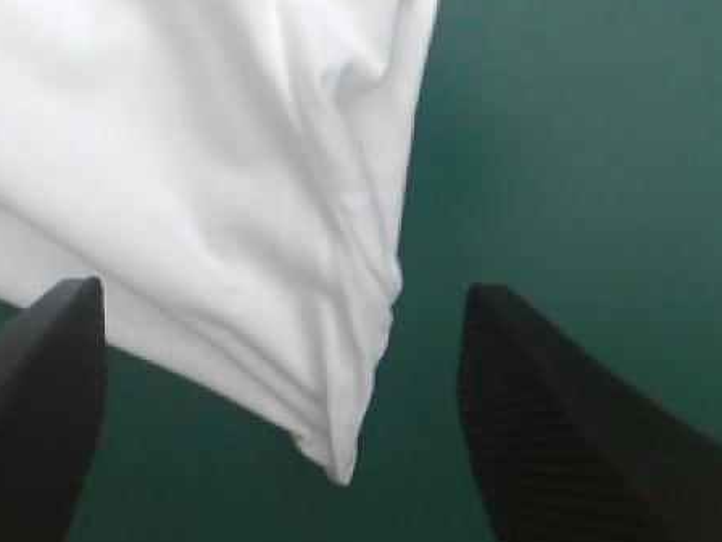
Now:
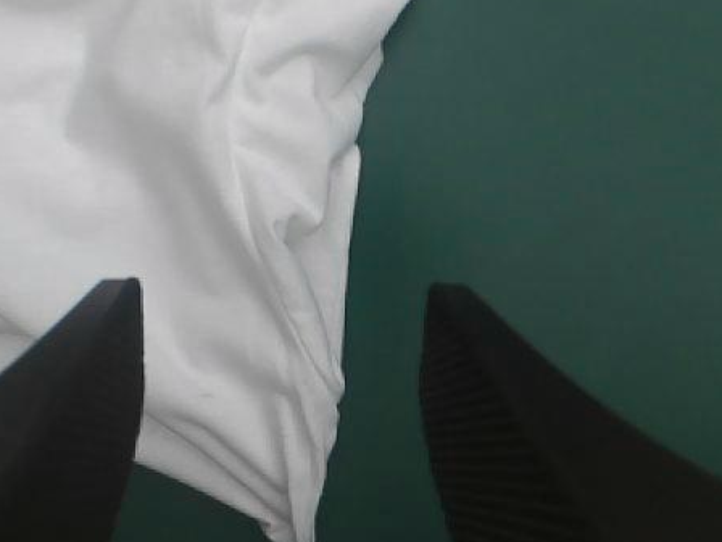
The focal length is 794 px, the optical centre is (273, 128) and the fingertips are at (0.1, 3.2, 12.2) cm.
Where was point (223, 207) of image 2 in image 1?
[254, 54]
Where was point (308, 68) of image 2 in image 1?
out of view
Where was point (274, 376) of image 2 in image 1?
[315, 271]
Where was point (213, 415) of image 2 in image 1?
[238, 313]
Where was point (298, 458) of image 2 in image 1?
[340, 368]
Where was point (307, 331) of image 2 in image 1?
[357, 218]
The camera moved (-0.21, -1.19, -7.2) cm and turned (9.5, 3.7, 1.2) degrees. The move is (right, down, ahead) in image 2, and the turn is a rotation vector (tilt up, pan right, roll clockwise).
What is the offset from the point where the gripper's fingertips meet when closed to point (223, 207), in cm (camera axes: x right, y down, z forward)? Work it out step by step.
Match in image 1: (254, 54)
Lens distortion: small
With the camera's turn undone = (254, 54) rotated by (-9.5, -3.7, -1.2) degrees = (202, 187)
Shift in x = 202 − 223 = -21 px
Pixels from centre = 202 − 273 = -71 px
Depth = (focal length × move right − pixels from centre × move ahead) ÷ shift = (794 × (-0.21) − (-71) × (-7.2)) ÷ (-21) = (-166.74 − 511.2) ÷ (-21) = -677.94 ÷ (-21) = 32.3 cm
Right of the camera = (x − centre x) × depth ÷ focal length = (223 − 273) × 32.3 ÷ 794 = -2.0 cm
Down from the camera = (y − centre y) × depth ÷ focal length = (207 − 128) × 32.3 ÷ 794 = 3.2 cm
From the fingertips = (right, down, depth) − fingertips = (-2.0, 3.2, 32.3) − (0.1, 3.2, 12.2) = (-2.1, 0.0, 20.1) cm
Would the fingertips close on that exact spot? no
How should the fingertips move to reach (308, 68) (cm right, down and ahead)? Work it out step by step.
Match in image 1: out of view, so can't triangulate
Estimated depth ≈ 30.6 cm
Right of the camera = (x − centre x) × depth ÷ focal length = (308 − 273) × 30.6 ÷ 794 = 1.3 cm
Down from the camera = (y − centre y) × depth ÷ focal length = (68 − 128) × 30.6 ÷ 794 = -2.3 cm
From the fingertips = (right, down, depth) − fingertips = (1.3, -2.3, 30.6) − (0.1, 3.2, 12.2) = (1.2, -5.5, 18.4) cm
Would the fingertips close on that exact spot? no
